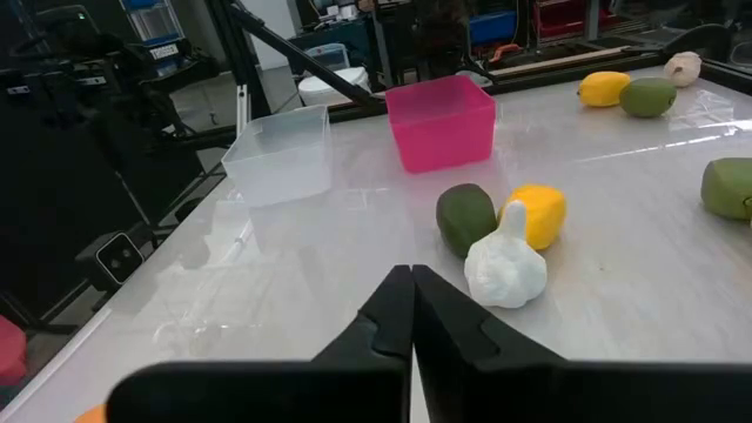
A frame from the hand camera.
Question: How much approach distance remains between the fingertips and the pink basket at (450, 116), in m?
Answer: Around 0.334 m forward.

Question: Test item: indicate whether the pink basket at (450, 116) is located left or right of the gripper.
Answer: It's right for the pink basket at (450, 116).

